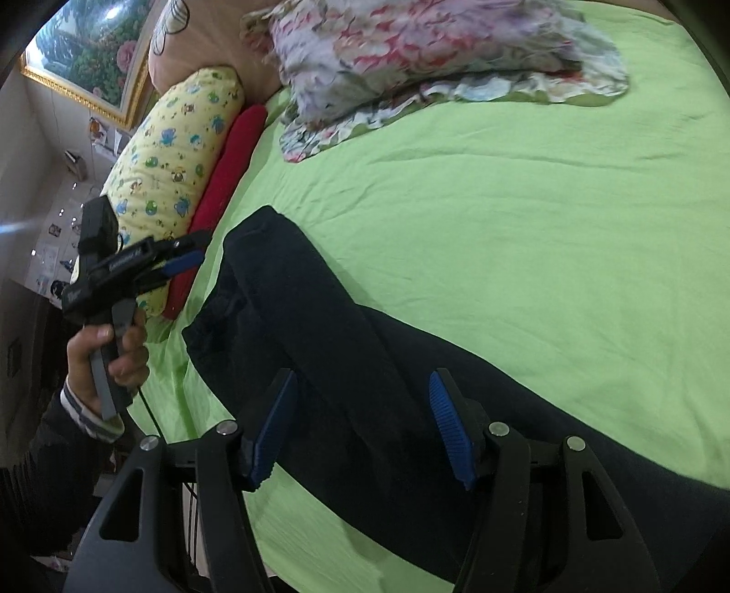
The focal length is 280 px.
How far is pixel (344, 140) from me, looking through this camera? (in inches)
about 12.0 in
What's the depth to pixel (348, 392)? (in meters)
about 0.186 m
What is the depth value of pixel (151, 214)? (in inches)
about 14.2 in
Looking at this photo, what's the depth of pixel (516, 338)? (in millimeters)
about 155 mm
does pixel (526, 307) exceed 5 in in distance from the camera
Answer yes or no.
yes
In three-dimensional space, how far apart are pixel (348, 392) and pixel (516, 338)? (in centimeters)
about 11.7 cm
